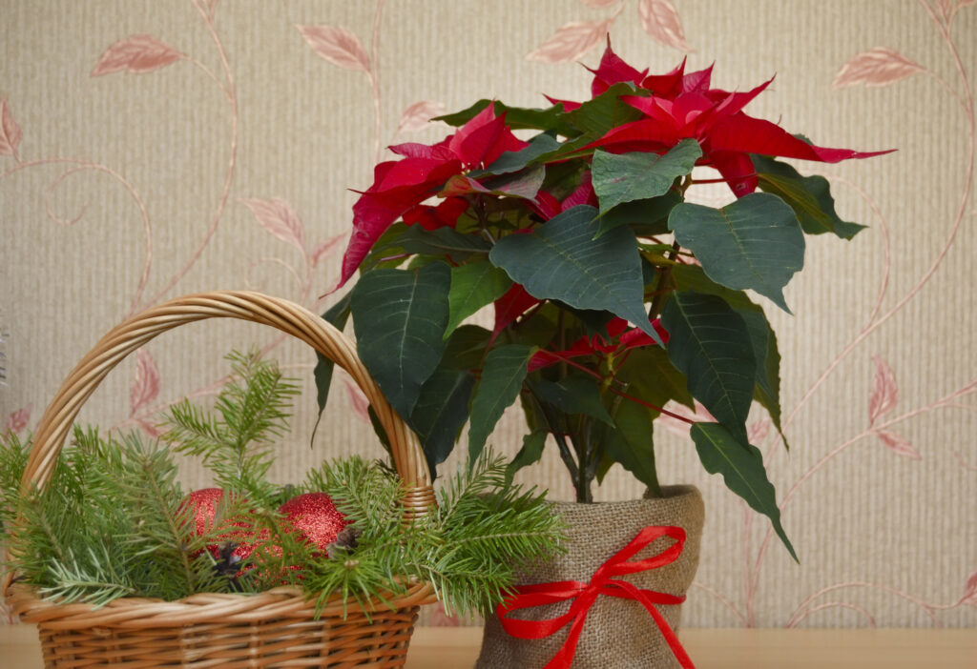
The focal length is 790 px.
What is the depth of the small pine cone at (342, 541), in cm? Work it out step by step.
Edges: (357, 526), (330, 558)
Physical size ≈ 2.8 cm
Apparent size = √((357 − 330)² + (558 − 526)²) = 42 px
Depth = focal length × physical size ÷ apparent size = 790 × 2.8 ÷ 42 = 52.7 cm
